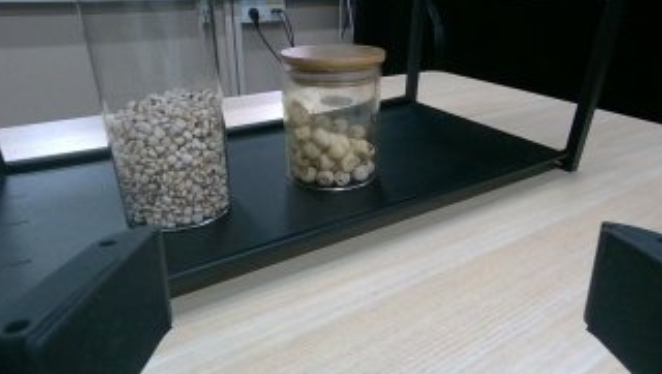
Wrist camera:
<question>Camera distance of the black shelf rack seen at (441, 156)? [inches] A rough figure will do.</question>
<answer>16 inches</answer>
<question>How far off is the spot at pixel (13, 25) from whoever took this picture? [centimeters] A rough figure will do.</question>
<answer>144 centimeters</answer>
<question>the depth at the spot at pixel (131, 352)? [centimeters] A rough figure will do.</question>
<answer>8 centimeters</answer>
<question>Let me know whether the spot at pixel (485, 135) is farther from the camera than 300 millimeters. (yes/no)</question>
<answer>yes</answer>
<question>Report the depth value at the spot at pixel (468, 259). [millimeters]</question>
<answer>265 millimeters</answer>
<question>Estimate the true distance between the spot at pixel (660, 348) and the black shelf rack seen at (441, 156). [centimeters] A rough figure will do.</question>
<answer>33 centimeters</answer>
